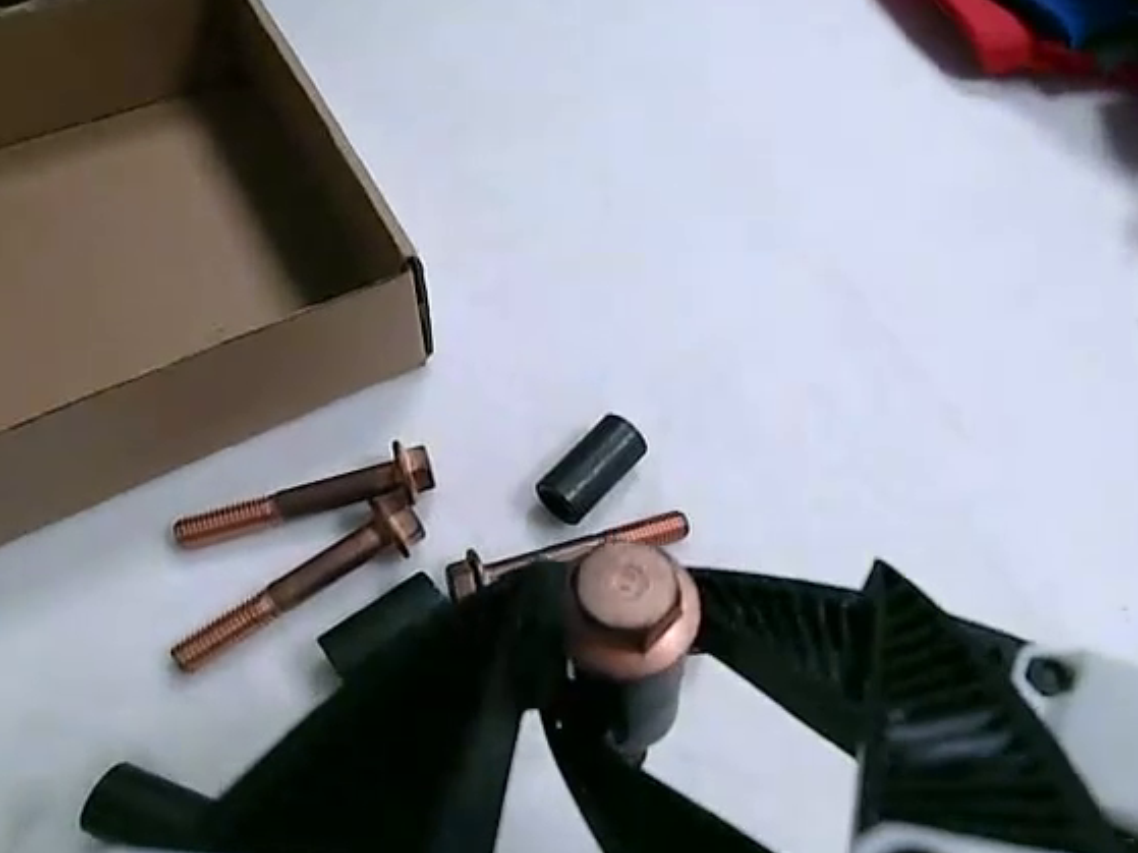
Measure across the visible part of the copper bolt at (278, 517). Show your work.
Real span ≈ 7.2 cm
Edges: (195, 547), (429, 464)
Span in pixels = √((429 - 195)² + (547 - 464)²) = 248 px
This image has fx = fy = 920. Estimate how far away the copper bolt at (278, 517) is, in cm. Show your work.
Distance = focal length · real span / span in pixels = 920 · 7.2 / 248 = 26.7 cm
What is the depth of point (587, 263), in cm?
33.4
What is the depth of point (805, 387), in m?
0.319
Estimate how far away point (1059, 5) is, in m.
0.377
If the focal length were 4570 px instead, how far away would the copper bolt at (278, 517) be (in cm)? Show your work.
Distance = focal length · real span / span in pixels = 4570 · 7.2 / 248 = 132.7 cm
